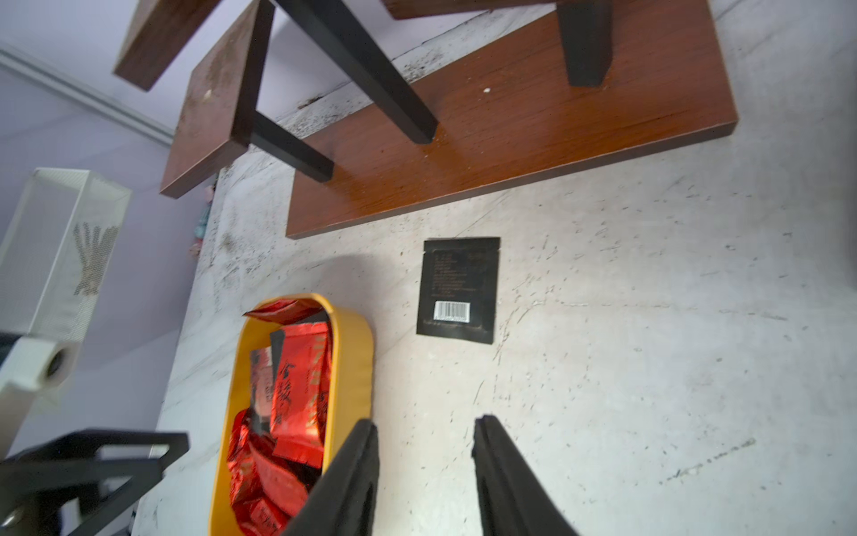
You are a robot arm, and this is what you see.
Suppose the red sachet at column 299, row 395 and the barcode swapped spots. In the image, which side of the barcode would the red sachet at column 299, row 395 then be on: right or left? right
If you swept your eyes down from the top edge of the picture, which of the red sachet at column 299, row 395 or the barcode would you come to first? the barcode
A person stands opposite the camera, facing it. Is 'reach right from the barcode' the right advice for getting the red sachet at column 299, row 395? yes
